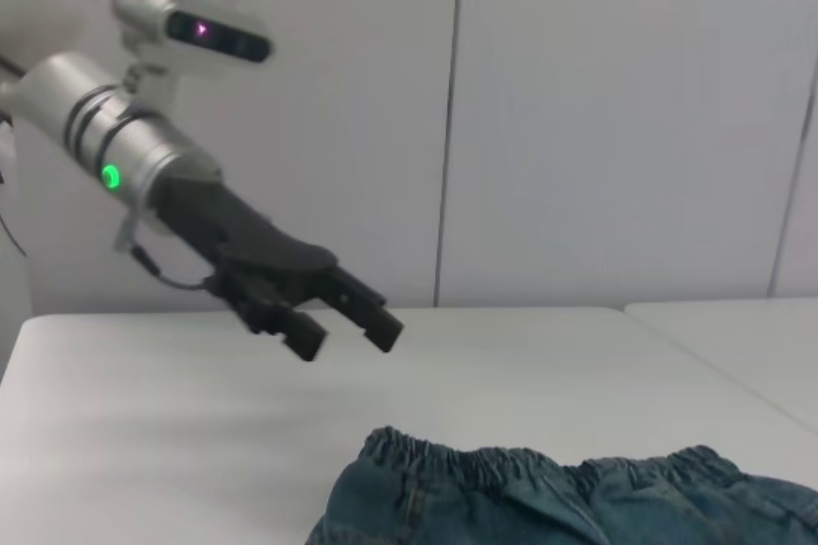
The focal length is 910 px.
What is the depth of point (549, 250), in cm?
93.0
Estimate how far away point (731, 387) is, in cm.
75.1
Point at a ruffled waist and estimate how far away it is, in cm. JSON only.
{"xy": [532, 468], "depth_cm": 54.5}
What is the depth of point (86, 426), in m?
0.624
